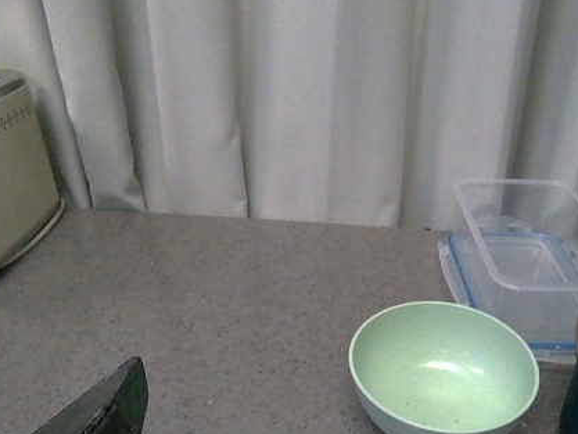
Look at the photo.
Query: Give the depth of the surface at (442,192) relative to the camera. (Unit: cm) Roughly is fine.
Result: 64 cm
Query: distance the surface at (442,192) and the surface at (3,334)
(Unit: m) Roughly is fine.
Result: 0.49 m
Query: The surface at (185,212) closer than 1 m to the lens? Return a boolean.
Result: true
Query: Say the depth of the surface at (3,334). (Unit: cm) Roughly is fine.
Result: 53 cm
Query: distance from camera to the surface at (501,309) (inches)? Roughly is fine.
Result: 18 in
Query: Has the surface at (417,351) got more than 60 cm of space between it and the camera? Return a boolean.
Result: false
